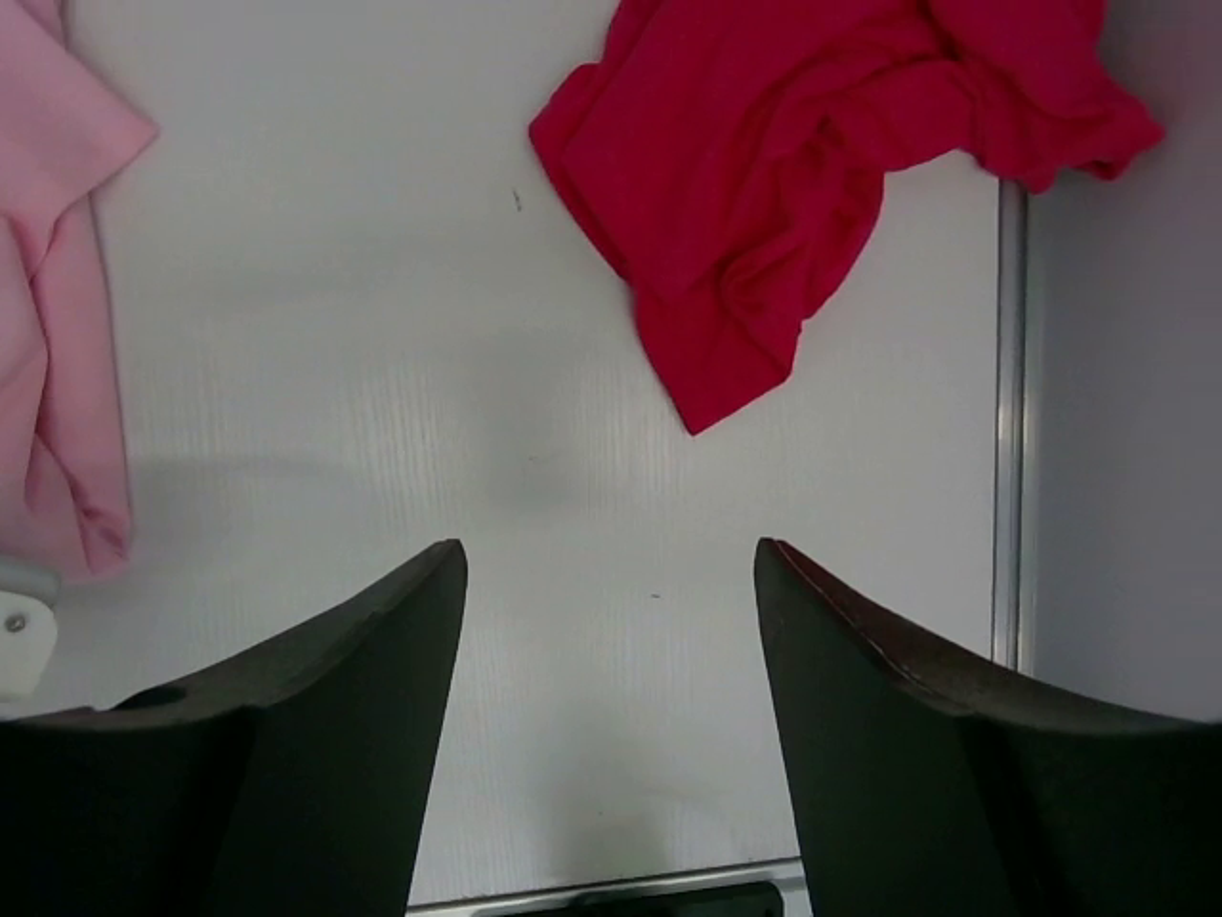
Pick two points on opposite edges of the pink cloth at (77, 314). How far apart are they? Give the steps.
True size ~ 25.7 cm
Edge pixels: (77, 62), (77, 577)
Size in the image = 577 - 62 = 515 px
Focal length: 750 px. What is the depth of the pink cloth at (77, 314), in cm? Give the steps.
Depth = focal length * true size / size in the image = 750 * 25.7 / 515 = 37.4 cm
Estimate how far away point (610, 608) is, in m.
0.445
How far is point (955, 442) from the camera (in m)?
0.465
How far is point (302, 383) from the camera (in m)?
0.406
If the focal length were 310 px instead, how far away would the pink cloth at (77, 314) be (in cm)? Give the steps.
Depth = focal length * true size / size in the image = 310 * 25.7 / 515 = 15.5 cm
